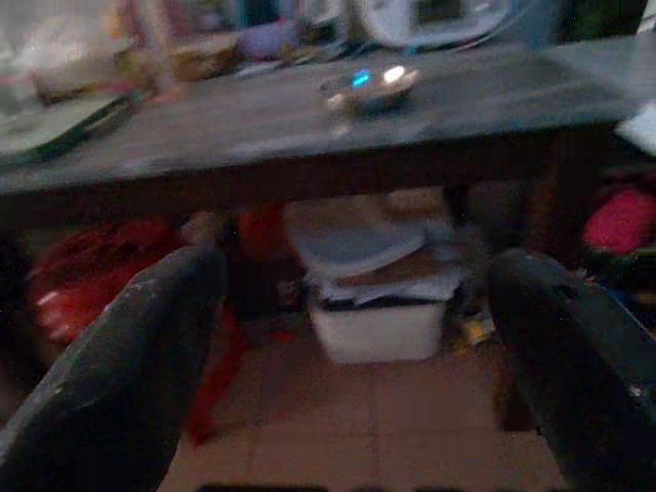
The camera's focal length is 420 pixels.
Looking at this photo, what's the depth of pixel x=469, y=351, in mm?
1046 mm.
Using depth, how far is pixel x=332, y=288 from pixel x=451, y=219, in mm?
349 mm.
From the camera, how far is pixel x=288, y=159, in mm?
505 mm.
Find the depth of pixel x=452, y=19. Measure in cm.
77.3 cm.
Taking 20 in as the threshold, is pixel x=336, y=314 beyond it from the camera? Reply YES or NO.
YES.
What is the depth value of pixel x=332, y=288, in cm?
92.6 cm.
